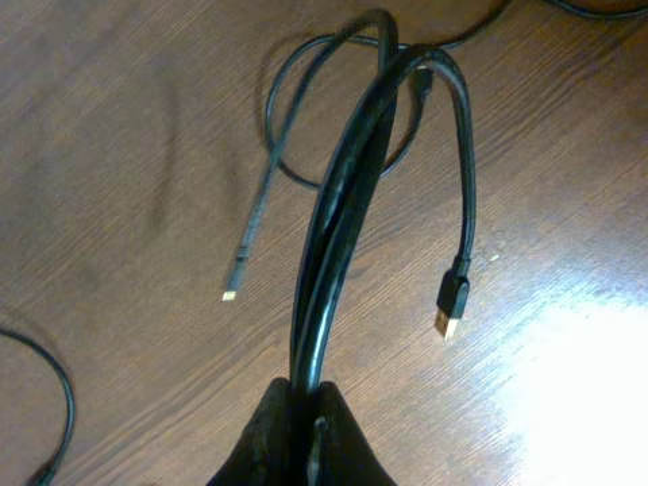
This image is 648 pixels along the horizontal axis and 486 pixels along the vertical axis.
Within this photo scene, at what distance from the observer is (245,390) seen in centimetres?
39.1

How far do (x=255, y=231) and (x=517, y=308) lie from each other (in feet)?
0.785

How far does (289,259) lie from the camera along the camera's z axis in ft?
1.287

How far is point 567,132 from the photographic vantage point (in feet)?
1.271

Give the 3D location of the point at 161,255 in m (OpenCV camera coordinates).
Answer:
(-0.149, 0.012, 0.396)

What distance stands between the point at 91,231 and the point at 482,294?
35.9 cm

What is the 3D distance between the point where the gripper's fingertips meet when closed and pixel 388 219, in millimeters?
307

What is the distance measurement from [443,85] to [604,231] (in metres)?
0.188

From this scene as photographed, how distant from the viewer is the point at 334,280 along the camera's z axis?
0.290 ft

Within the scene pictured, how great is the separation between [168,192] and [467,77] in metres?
0.288

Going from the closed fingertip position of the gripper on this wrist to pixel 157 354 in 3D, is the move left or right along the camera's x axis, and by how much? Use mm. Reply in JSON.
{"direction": "left", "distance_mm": 149}

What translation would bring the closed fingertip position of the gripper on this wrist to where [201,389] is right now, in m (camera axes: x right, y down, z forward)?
(-0.107, 0.098, 0.297)

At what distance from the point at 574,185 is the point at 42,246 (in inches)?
19.09

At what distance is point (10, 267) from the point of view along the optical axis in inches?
15.77

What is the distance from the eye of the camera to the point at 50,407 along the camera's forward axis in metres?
0.396

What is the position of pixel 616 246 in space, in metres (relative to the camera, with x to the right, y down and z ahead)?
(0.252, 0.003, 0.384)

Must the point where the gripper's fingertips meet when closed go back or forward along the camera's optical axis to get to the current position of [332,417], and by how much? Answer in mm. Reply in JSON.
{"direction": "back", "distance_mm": 21}

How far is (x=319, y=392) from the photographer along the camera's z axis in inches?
3.35

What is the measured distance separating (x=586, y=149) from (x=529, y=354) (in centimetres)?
18.5

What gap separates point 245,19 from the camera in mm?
399

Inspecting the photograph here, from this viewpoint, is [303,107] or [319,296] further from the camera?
[303,107]

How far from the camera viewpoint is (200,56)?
0.399 metres

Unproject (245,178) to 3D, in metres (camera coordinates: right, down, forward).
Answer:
(-0.072, -0.058, 0.395)

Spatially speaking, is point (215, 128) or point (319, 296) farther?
point (215, 128)
